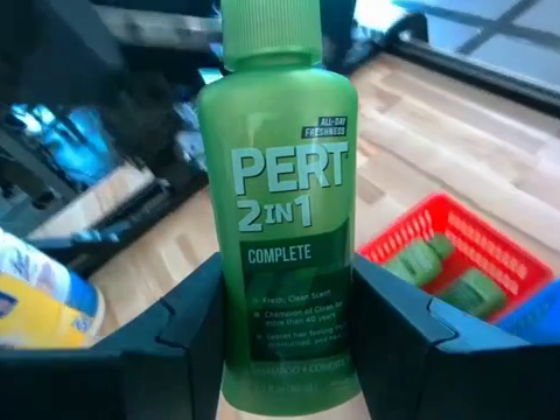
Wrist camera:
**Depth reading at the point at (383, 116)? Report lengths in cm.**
52.8 cm

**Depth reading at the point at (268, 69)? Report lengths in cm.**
7.8 cm

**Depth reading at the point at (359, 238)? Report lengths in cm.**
42.8 cm

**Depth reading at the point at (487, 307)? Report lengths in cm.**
32.0 cm

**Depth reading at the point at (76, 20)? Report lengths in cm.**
10.6 cm

